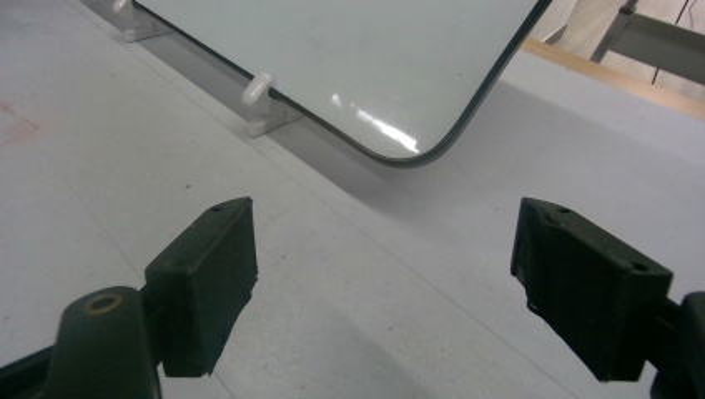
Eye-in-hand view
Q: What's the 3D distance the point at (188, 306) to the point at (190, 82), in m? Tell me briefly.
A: They're about 0.25 m apart.
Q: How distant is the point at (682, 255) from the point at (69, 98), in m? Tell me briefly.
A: 0.40 m or so.
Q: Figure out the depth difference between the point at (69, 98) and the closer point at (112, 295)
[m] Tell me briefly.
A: Something like 0.18 m.
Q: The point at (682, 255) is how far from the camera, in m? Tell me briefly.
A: Somewhere near 0.21 m.
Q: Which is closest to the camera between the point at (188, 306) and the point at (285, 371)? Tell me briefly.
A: Looks like the point at (188, 306).
